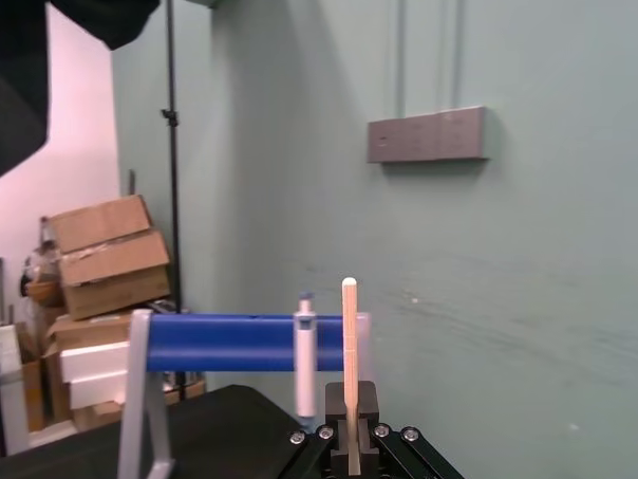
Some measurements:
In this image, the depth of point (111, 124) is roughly 2.46 meters.
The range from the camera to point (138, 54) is 2.09 meters.
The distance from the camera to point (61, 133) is 2.31 meters.
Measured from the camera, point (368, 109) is 0.94 meters away.
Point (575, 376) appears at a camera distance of 0.64 meters.
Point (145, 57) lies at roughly 2.03 meters from the camera.
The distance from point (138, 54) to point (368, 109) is 1.66 meters.
